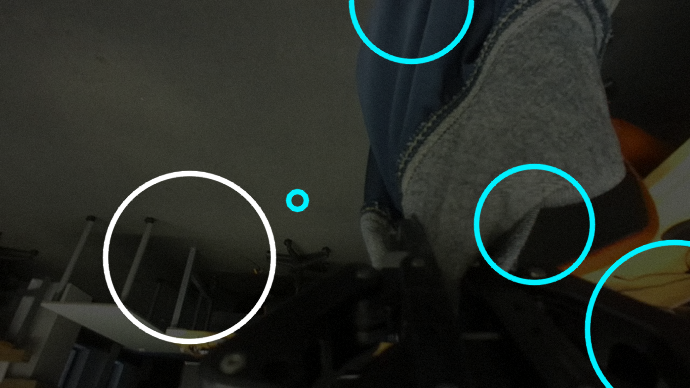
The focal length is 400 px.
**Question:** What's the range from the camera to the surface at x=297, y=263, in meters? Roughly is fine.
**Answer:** 3.6

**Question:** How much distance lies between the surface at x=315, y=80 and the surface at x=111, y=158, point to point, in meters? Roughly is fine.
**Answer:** 1.5

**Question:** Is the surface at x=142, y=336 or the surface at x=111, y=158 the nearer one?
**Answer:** surface at x=111, y=158

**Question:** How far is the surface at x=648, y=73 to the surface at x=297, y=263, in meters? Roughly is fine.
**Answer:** 2.8

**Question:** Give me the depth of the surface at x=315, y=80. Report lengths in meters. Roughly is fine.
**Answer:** 2.0

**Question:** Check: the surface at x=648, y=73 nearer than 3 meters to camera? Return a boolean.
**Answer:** true

